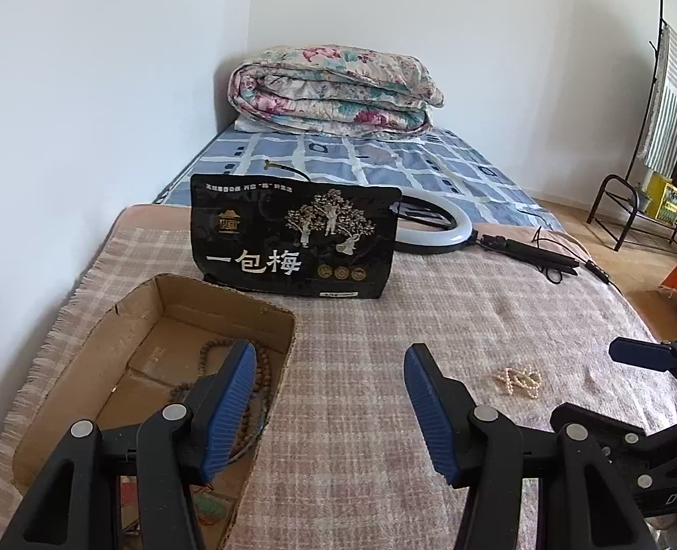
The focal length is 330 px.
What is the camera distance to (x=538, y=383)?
1.062 feet

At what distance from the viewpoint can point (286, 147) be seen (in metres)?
0.909

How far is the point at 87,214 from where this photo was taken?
38.0 cm

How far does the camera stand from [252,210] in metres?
0.347

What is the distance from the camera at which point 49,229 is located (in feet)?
0.967

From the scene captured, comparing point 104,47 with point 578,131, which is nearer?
point 104,47

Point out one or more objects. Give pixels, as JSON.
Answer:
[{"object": "pearl string", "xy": [519, 380]}]

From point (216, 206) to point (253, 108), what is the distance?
2.572 feet

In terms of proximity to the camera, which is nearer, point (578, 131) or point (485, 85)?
point (485, 85)

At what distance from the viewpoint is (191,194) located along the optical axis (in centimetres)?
33.4

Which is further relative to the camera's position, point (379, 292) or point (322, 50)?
point (322, 50)

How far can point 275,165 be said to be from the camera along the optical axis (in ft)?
2.573

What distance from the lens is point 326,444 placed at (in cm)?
26.0

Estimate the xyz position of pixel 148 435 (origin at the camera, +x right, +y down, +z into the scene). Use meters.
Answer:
(-0.046, 0.040, 0.064)

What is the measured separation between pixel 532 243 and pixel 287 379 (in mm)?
551

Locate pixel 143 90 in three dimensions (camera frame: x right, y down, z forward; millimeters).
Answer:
(-368, -349, 472)

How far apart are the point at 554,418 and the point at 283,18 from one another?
63.73 inches

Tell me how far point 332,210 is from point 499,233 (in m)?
0.413
